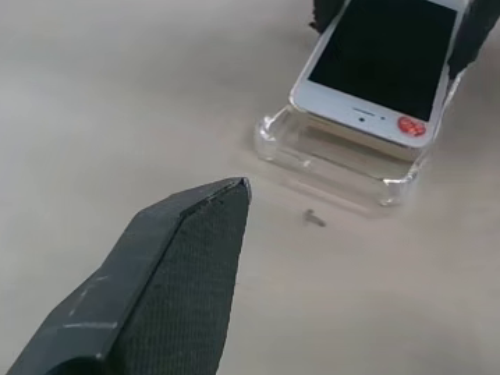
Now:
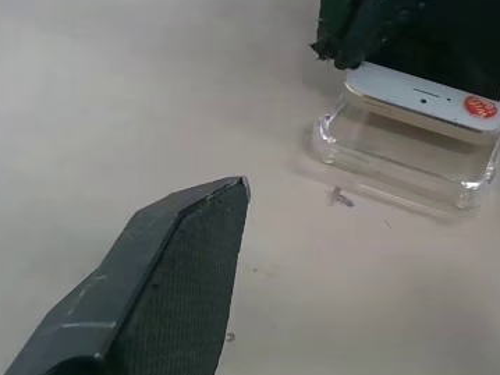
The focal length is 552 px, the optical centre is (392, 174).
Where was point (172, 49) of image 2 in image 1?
[148, 85]
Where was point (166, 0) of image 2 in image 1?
[142, 40]
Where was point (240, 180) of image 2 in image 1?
on the gripper
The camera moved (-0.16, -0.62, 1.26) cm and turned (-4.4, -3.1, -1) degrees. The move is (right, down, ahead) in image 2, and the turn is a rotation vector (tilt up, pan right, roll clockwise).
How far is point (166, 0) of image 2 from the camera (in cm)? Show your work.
In image 1: (142, 40)
Lens distortion: small
Corrected for the turn = (142, 40) rotated by (4.4, 3.1, 1) degrees = (175, -6)
Shift in x = 175 - 166 = 9 px, too small to triangulate
Estimated depth ≈ 21.7 cm
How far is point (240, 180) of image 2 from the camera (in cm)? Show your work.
In image 1: it moves with the camera, so can't triangulate
Estimated depth ≈ 9.9 cm
